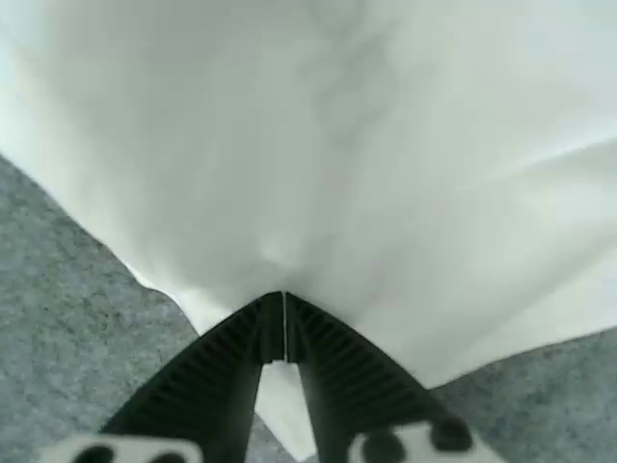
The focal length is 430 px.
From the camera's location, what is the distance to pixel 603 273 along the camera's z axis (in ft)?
0.47

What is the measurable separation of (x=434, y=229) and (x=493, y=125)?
3.8 centimetres

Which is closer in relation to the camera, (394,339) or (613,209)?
(613,209)

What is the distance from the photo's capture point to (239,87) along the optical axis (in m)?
0.12

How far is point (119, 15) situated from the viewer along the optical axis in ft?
0.36

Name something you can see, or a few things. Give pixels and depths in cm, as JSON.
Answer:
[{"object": "white cloth", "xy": [366, 145], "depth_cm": 12.9}]

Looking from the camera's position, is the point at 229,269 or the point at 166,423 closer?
the point at 166,423

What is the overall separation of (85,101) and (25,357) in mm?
94

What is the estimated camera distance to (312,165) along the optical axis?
13.6 centimetres

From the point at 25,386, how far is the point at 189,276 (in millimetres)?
75

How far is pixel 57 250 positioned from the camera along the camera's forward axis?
13.6cm

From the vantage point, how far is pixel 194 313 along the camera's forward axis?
5.96 inches

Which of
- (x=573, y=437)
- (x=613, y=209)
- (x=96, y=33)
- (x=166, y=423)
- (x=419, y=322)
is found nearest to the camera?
(x=166, y=423)

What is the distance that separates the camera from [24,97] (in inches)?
4.63

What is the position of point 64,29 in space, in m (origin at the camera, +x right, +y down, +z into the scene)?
(-0.062, -0.052, 0.111)

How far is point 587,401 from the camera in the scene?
0.555ft

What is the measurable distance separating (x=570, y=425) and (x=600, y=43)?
0.470 feet

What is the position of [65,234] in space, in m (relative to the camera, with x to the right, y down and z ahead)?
(-0.074, 0.001, 0.134)
